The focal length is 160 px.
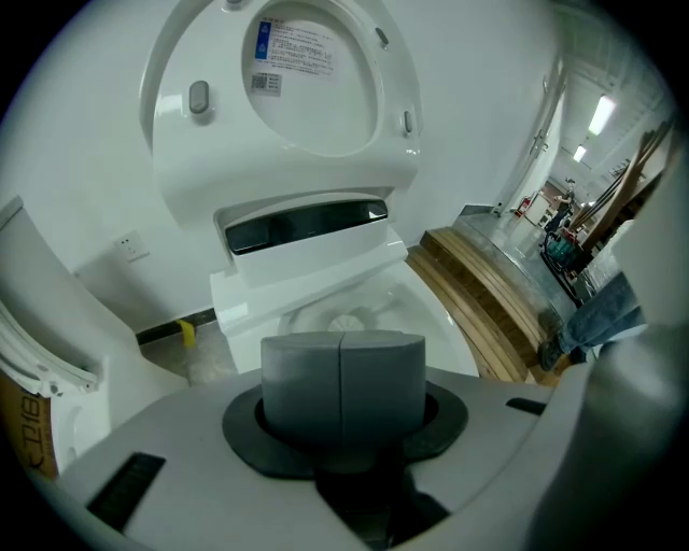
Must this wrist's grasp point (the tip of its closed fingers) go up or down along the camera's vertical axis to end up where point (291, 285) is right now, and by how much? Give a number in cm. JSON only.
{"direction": "up", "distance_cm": 4.1}

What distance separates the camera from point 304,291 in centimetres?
25.9

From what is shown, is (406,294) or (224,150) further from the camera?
(406,294)

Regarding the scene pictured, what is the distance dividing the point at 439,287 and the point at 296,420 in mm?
918

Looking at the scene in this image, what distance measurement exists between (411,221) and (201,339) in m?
1.141

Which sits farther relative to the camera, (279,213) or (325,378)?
(279,213)

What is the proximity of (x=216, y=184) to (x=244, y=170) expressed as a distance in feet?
0.107

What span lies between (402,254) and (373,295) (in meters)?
0.126

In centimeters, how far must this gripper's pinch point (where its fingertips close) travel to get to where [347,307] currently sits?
31.0

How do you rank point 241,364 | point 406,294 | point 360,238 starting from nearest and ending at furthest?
point 241,364, point 360,238, point 406,294

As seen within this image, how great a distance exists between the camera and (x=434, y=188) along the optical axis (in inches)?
27.01

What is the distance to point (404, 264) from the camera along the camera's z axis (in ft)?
1.278

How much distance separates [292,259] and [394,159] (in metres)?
0.238

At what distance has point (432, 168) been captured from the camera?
1.907ft

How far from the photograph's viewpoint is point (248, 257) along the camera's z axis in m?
0.202

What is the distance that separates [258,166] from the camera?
141mm

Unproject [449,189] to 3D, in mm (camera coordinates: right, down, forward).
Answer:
(591, -491, 745)

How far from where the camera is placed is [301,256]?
0.245 metres

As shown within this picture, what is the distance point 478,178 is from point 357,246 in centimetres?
117.4

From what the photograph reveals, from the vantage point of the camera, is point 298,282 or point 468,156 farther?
point 468,156

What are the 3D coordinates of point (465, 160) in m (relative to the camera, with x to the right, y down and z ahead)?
(0.648, -0.622, 0.626)

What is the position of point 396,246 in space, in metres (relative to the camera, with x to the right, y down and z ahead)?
(0.128, -0.074, 0.373)

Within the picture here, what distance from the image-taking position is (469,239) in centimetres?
97.7

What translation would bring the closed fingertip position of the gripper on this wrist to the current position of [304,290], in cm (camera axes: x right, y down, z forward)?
(-7.1, -3.4, 14.9)

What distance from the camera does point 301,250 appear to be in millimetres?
239

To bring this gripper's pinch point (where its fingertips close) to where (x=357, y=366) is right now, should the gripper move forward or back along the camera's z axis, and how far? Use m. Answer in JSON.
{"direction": "back", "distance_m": 0.057}

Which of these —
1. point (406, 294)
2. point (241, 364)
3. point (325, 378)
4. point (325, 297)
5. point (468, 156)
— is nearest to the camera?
point (325, 378)
